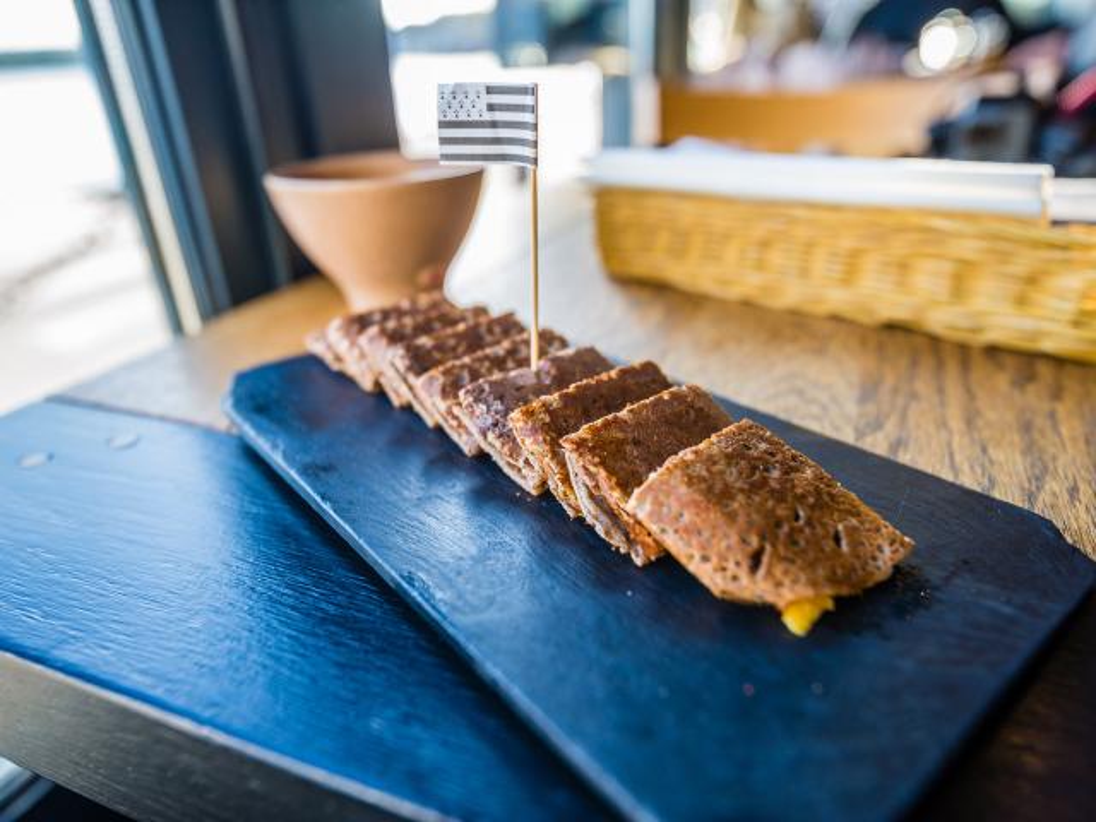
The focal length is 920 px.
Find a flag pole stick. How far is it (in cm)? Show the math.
Position in the image: (535, 278)
Endpoints: (533, 166), (535, 367)
Span in pixels = sqrt((535 - 533)^2 + (367 - 166)^2) = 201 px
True span: about 5.2 cm
Depth = focal length * true span / span in pixels = 920 * 5.2 / 201 = 23.8 cm
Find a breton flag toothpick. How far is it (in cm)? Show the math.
Position in the image: (494, 141)
Endpoints: (476, 83), (535, 367)
Span in pixels = sqrt((535 - 476)^2 + (367 - 83)^2) = 290 px
True span: about 7.2 cm
Depth = focal length * true span / span in pixels = 920 * 7.2 / 290 = 22.8 cm
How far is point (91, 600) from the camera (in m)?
0.197
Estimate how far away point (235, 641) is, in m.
0.185
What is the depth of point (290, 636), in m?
0.186
